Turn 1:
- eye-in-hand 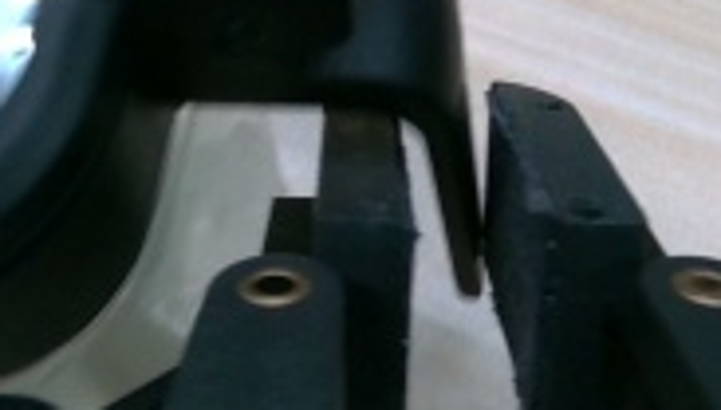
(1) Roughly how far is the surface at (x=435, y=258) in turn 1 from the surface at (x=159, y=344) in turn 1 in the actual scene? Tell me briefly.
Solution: Around 1.8 inches, point to point.
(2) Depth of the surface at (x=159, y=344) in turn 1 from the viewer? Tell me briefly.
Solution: Close to 5.2 inches.
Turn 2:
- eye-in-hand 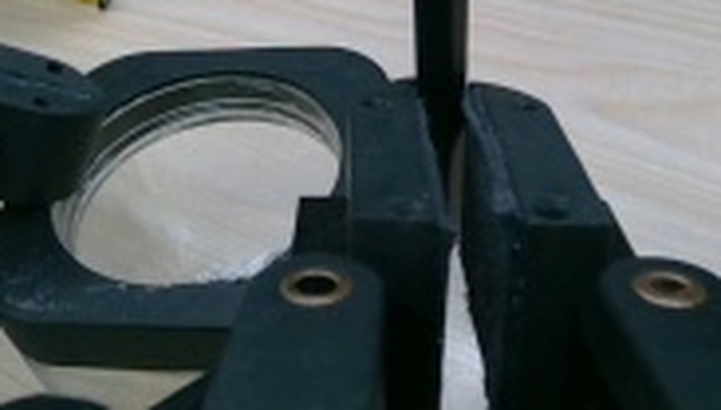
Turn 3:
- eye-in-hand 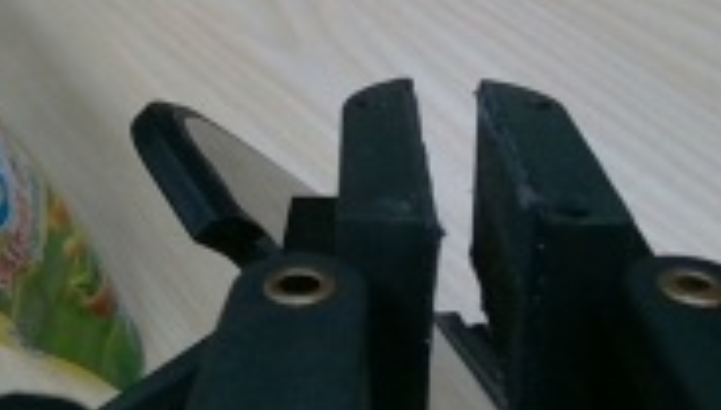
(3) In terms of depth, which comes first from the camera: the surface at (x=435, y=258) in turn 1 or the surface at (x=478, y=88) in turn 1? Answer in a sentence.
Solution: The surface at (x=435, y=258) in turn 1 is nearer.
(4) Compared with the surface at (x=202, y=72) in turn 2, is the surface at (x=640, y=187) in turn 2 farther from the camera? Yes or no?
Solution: yes
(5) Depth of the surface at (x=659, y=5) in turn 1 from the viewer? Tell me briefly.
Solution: 6.7 inches from the camera.
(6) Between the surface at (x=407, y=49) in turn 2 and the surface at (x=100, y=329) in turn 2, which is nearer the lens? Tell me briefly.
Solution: The surface at (x=100, y=329) in turn 2, I think.
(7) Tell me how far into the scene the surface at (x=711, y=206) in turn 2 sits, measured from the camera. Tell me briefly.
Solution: About 9.9 inches from the camera.
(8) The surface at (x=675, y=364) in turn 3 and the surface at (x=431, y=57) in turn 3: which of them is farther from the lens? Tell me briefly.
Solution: Farther: the surface at (x=431, y=57) in turn 3
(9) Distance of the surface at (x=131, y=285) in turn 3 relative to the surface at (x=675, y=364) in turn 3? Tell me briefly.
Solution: Roughly 9.4 inches in a straight line.
